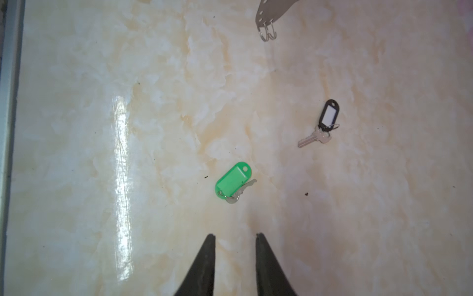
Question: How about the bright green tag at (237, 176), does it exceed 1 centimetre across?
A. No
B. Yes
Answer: B

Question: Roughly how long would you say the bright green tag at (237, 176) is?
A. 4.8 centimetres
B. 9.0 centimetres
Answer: A

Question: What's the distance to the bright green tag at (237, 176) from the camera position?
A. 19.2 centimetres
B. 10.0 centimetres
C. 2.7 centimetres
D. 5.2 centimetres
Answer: A

